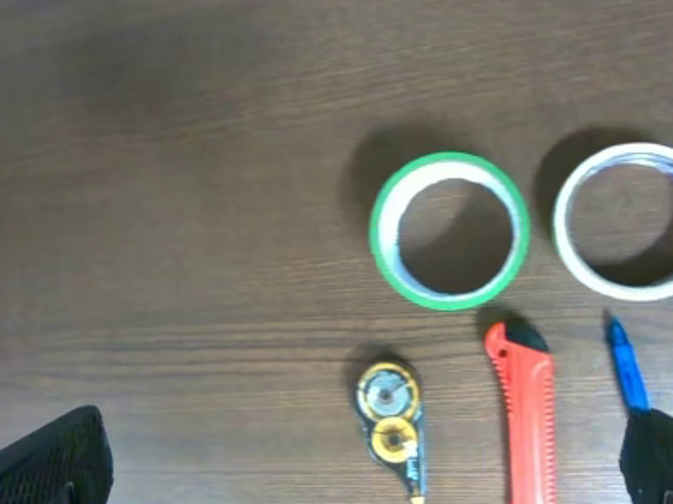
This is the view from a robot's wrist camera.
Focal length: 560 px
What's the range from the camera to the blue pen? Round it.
33 centimetres, roughly.

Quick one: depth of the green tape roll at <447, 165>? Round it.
The green tape roll at <447, 165> sits about 32 centimetres away.

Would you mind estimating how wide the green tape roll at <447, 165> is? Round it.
Probably around 9 centimetres.

